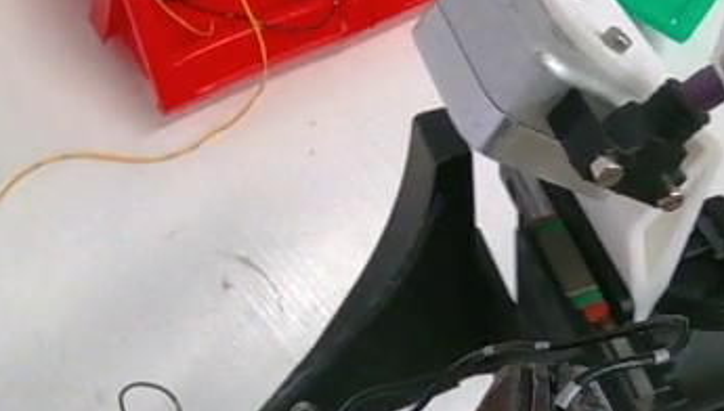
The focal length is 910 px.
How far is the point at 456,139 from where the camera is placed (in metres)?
0.22

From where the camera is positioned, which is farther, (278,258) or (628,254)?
(278,258)

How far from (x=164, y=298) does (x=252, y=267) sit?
0.144 feet

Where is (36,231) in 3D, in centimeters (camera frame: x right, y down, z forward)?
(-14.2, 1.3, 45.0)

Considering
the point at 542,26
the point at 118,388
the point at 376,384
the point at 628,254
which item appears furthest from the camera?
the point at 118,388

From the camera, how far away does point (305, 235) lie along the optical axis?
487 mm

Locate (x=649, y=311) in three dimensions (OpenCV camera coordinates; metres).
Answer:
(0.061, 0.022, 0.187)

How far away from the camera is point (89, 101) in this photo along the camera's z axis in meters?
0.47

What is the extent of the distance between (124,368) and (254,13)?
7.44 inches

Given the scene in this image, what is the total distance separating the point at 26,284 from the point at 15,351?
3.0 cm

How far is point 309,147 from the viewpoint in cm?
50.0

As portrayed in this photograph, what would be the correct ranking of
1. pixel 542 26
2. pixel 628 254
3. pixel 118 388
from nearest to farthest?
1. pixel 542 26
2. pixel 628 254
3. pixel 118 388

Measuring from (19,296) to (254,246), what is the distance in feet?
0.34

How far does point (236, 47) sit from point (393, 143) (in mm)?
103

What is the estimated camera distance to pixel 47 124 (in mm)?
464

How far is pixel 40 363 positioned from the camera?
0.44 metres

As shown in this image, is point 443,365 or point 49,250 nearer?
point 443,365

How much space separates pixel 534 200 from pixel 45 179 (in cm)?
31.3

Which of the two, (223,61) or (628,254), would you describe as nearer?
(628,254)

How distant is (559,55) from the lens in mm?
156

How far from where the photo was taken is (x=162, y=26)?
0.46m

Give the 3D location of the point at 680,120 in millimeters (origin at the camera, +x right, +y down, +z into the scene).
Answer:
(56, -15, 155)

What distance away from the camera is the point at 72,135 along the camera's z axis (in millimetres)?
466
